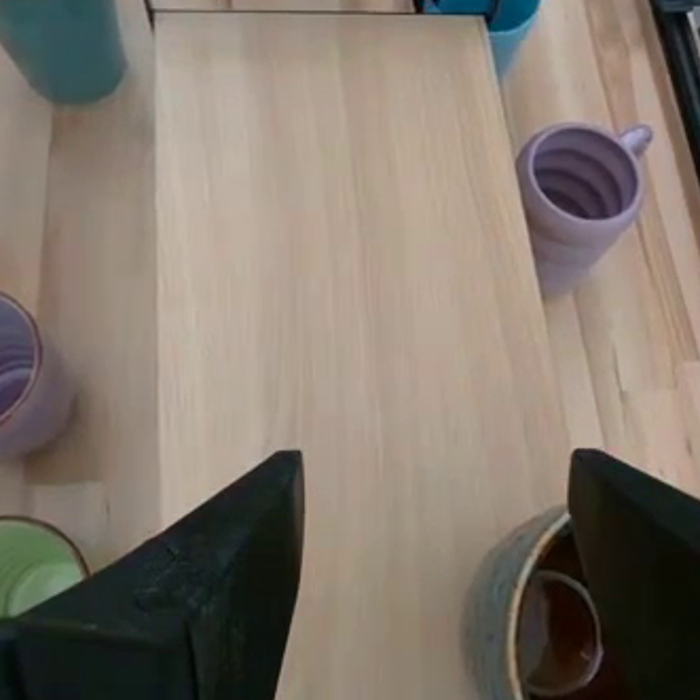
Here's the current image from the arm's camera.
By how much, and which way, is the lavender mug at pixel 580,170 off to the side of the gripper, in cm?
Something like 12.7 cm right.
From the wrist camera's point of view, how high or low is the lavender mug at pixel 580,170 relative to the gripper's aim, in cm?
A correction of 1.1 cm up.
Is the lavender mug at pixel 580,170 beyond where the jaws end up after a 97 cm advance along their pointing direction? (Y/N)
N
